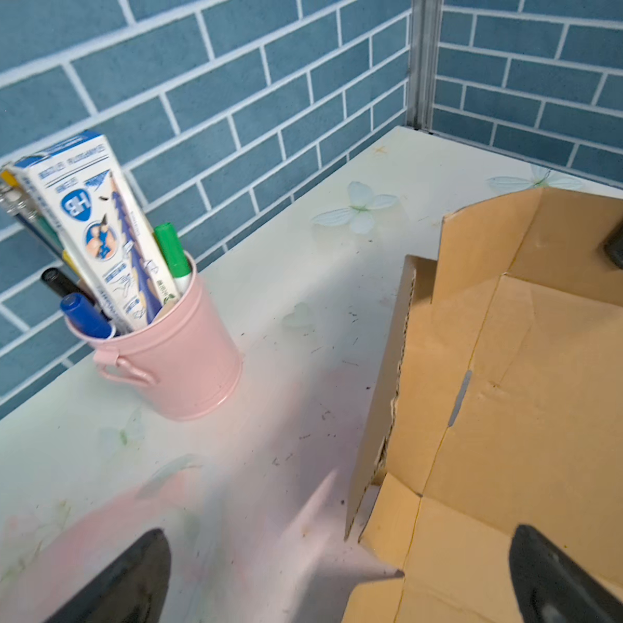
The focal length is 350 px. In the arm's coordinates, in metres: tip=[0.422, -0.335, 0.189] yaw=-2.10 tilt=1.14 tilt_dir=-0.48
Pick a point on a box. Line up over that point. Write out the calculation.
Box: pixel (71, 176)
Spot straight below the gripper: (358, 597)
Gap right in the picture ≈ -0.152 m
Gap up in the picture ≈ 0.181 m
Picture right, in the arm's axes = (cos(yaw), sin(yaw)) = (cos(-2.10), sin(-2.10)) = (-0.505, -0.863)
Picture up, in the arm's axes = (-sin(yaw), cos(yaw)) = (0.863, -0.505)
Move = gap right · picture right + gap up · picture up = -0.152 · (-0.505, -0.863) + 0.181 · (0.863, -0.505) = (0.233, 0.040) m
New position = tip + move = (0.422, -0.335) + (0.233, 0.040) = (0.655, -0.295) m
Distance to move = √(0.233² + 0.040²) = 0.236 m
Lined up before moving (within 0.02 m)? 0.236 ≥ 0.02, so no
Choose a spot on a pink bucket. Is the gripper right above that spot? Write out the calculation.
Pink bucket: pixel (178, 357)
Spot straight below the gripper: (358, 597)
Gap right in the picture ≈ -0.131 m
Gap up in the picture ≈ 0.142 m
Picture right, in the arm's axes = (cos(yaw), sin(yaw)) = (cos(-2.10), sin(-2.10)) = (-0.505, -0.863)
Picture up, in the arm's axes = (-sin(yaw), cos(yaw)) = (0.863, -0.505)
Move = gap right · picture right + gap up · picture up = -0.131 · (-0.505, -0.863) + 0.142 · (0.863, -0.505) = (0.189, 0.041) m
New position = tip + move = (0.422, -0.335) + (0.189, 0.041) = (0.611, -0.294) m
Distance to move = √(0.189² + 0.041²) = 0.193 m
Lined up (within 0.02 m)? 0.193 ≥ 0.02, so no
